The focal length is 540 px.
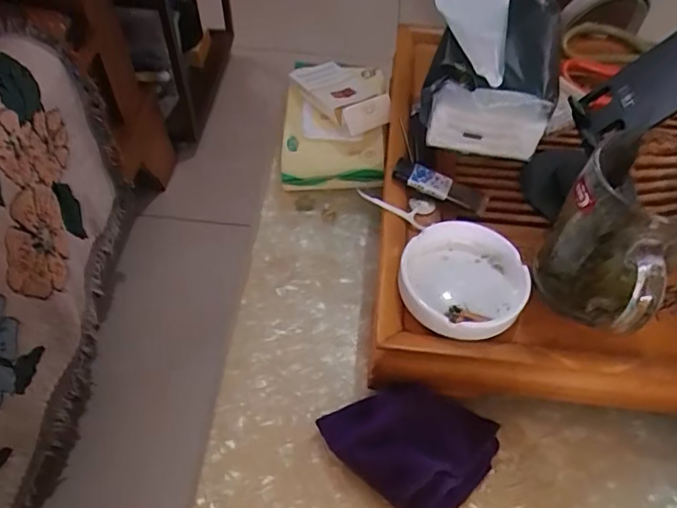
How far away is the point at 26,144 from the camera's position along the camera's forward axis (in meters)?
0.627

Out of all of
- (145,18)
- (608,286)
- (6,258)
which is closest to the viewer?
(608,286)

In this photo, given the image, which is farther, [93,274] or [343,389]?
[93,274]

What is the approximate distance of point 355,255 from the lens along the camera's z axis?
0.494 m

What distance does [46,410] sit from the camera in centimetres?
69.5

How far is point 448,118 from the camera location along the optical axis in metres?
0.419

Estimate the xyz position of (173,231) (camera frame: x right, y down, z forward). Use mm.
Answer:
(-325, -44, 1057)

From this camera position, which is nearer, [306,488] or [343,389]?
[306,488]

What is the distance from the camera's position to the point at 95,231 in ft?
2.625

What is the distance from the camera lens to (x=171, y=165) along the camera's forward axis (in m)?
1.080

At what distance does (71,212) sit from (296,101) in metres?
0.391

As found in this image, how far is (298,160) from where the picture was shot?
0.522 meters

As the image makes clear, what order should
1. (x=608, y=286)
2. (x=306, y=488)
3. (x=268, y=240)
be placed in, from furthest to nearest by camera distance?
(x=268, y=240) → (x=306, y=488) → (x=608, y=286)

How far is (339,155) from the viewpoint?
1.705 ft

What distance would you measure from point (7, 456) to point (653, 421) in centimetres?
68.4

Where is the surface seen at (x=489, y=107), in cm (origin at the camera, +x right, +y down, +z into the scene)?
(11.0, -10.6, 39.7)

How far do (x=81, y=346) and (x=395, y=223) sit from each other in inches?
21.03

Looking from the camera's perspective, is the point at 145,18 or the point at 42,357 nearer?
the point at 42,357

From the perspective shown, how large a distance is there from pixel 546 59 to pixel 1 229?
1.924 ft

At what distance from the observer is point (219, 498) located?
0.371 meters

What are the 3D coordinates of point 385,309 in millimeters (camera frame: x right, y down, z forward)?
(33, 39, 375)

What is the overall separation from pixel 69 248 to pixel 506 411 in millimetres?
583

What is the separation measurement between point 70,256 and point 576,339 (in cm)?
61.0
